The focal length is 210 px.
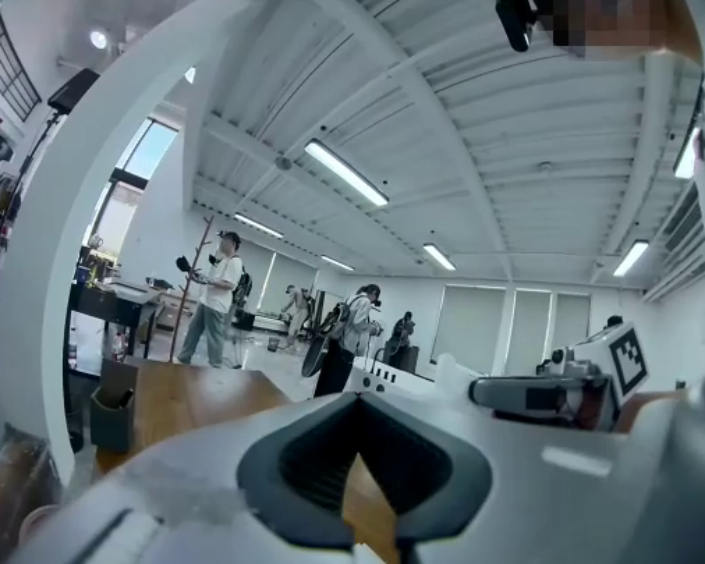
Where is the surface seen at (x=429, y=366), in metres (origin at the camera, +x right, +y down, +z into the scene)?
(1.678, 1.841, 4.237)

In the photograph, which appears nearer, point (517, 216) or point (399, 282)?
point (517, 216)

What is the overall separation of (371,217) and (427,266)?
175.8 cm

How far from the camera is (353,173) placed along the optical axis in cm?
202.6

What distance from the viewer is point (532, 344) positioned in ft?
11.04

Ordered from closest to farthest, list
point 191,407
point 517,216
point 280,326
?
point 191,407 → point 517,216 → point 280,326

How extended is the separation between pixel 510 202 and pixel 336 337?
2.62 metres

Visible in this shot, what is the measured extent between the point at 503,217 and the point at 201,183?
16.472 feet

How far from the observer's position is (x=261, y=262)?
4583mm

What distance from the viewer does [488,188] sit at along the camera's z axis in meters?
2.11

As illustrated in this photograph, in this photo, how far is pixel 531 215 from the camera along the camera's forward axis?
2.25 metres

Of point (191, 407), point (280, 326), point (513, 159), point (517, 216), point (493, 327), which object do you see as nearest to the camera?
point (191, 407)

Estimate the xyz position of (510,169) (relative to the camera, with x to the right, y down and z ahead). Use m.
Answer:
(1.618, -1.158, 1.716)

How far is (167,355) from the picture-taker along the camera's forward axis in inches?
83.26

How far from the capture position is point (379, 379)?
2052 mm

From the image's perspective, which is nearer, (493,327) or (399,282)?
(493,327)

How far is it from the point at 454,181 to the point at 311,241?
3.32m

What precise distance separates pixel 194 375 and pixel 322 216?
3621 millimetres

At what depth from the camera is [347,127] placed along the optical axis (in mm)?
1810

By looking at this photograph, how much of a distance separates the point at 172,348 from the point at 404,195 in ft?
10.53

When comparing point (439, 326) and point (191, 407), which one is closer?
point (191, 407)

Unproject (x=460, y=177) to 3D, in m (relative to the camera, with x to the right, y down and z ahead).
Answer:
(1.215, -1.178, 2.087)

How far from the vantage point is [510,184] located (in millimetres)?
1910
